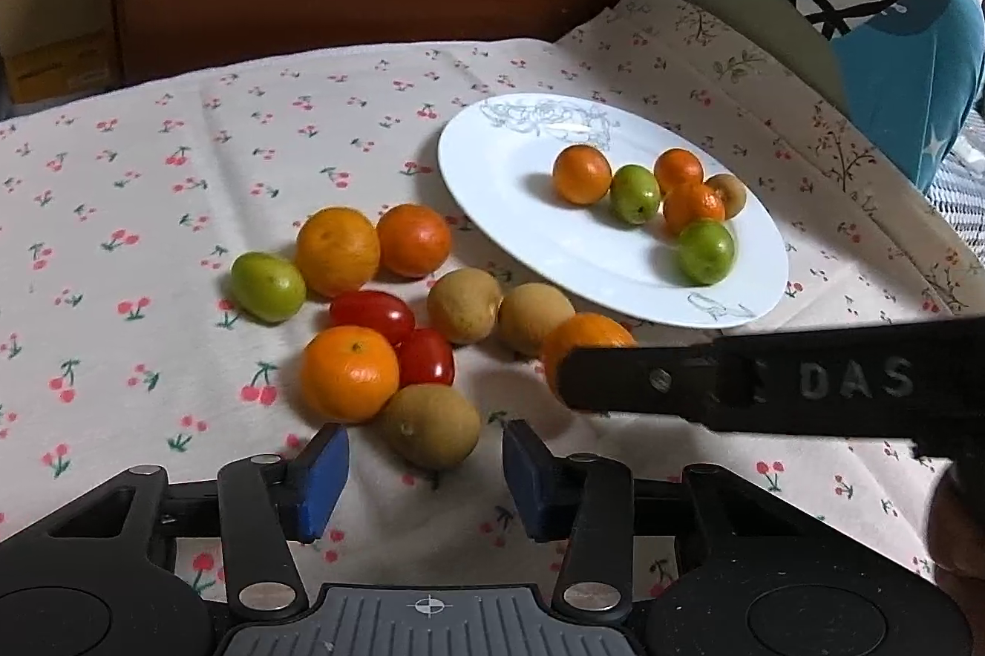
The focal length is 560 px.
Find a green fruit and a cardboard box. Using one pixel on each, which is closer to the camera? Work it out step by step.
Green fruit: pixel (266, 286), depth: about 19.8 cm
Cardboard box: pixel (48, 21), depth: about 39.0 cm
Depths: 19.8 < 39.0
Answer: green fruit
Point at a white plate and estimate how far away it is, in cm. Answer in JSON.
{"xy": [497, 151], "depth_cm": 30.2}
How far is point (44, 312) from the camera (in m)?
0.19
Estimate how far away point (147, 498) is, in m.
0.08
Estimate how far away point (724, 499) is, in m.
0.08
